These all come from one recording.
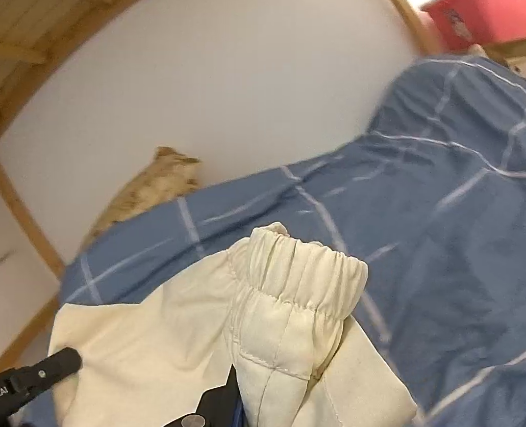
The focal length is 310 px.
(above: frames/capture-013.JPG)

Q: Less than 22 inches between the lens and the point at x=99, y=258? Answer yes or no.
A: No.
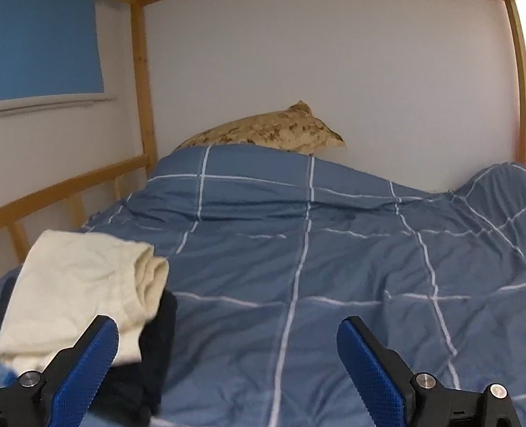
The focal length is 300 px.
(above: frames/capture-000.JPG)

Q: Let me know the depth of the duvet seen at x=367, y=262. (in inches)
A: 24.5 inches.
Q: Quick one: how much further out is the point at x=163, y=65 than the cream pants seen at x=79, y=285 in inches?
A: 38.5 inches.
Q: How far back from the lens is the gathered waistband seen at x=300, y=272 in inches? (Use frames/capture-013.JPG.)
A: 3.3 inches.
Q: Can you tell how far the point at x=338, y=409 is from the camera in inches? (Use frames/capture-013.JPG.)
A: 2.6 inches.
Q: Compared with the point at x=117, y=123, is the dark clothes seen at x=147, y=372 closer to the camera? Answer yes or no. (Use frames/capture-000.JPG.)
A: Yes.
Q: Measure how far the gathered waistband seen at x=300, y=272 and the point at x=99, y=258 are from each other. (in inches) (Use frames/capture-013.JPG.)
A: 34.1 inches.
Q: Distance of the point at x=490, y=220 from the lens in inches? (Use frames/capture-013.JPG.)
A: 12.8 inches.
